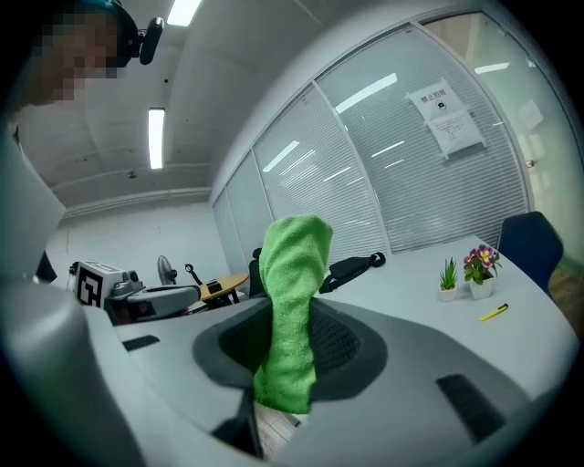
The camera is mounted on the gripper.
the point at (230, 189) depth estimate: 7.5 ft
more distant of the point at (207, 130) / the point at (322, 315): the point at (207, 130)
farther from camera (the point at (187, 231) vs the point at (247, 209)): the point at (187, 231)
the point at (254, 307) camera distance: 0.3 ft
